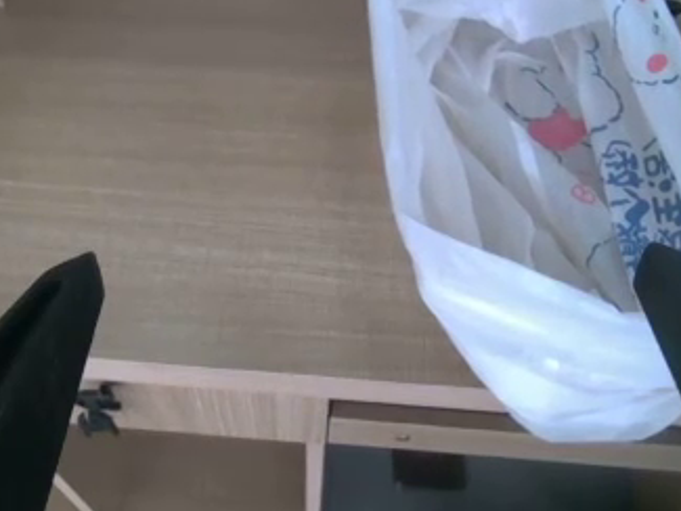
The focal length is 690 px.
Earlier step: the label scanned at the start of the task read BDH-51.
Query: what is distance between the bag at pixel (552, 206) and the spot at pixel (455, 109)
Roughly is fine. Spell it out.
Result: Eleven centimetres.
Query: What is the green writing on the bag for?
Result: The writing is blue, not green.
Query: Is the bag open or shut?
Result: The bag is open.
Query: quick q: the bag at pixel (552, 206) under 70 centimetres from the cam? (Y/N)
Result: Y.
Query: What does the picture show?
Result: An open white plastic bag with cartoon drawings and blue writing rests on a wood-grain surface between two dark gripper fingers.
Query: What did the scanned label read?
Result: The scanned label read BDH-51.
